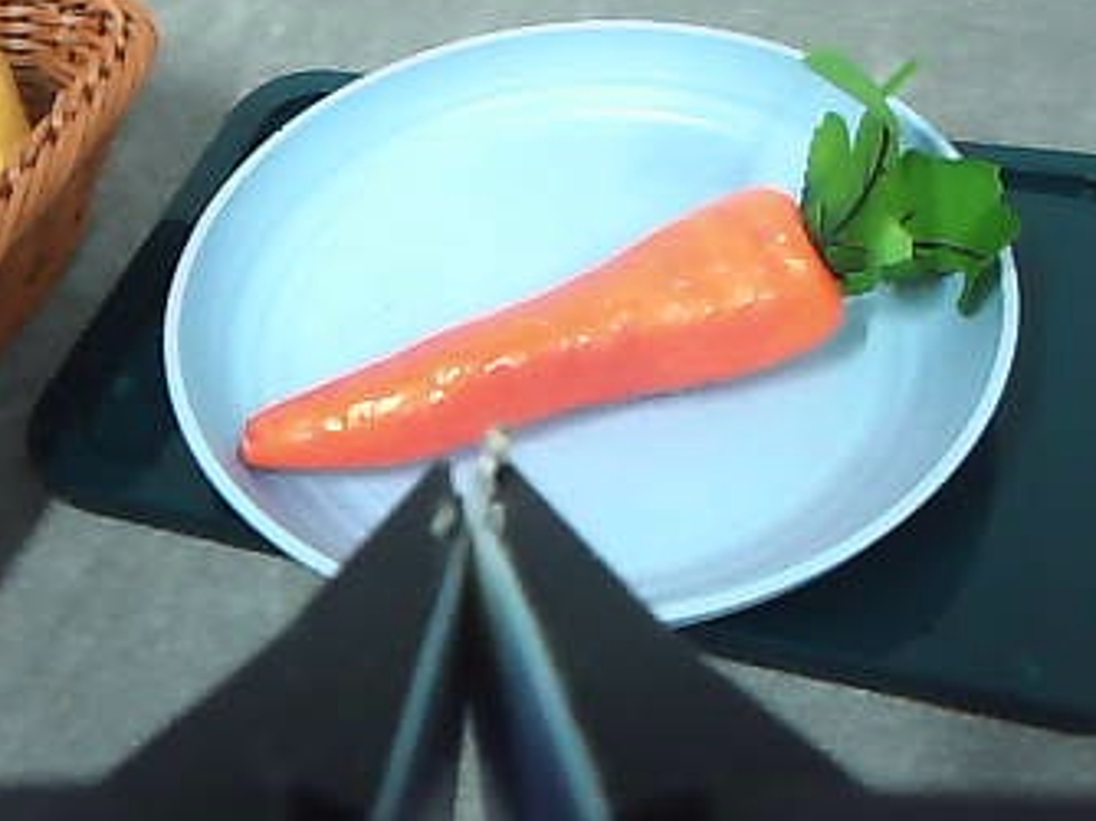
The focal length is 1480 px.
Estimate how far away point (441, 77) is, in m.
0.42
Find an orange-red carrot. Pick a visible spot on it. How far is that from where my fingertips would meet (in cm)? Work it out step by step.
Where the fingertips would meet: pixel (480, 571), depth ≈ 12.3 cm
Orange-red carrot: pixel (723, 293), depth ≈ 32.7 cm
Ahead = object depth - fingertip depth = 32.7 - 12.3 = 20.4 cm
Right of the fingertips ≈ 5.5 cm
Down from the fingertips ≈ -1.2 cm
Straight-line distance = √(ahead² + right² + down²) = √(20.4² + 5.5² + (-1.2)²) = 21.2 cm
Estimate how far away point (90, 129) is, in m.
0.37
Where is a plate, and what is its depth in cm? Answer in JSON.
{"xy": [497, 162], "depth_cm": 40.9}
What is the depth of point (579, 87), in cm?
41.7
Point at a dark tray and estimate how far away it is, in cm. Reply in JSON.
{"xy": [1038, 599], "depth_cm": 30.3}
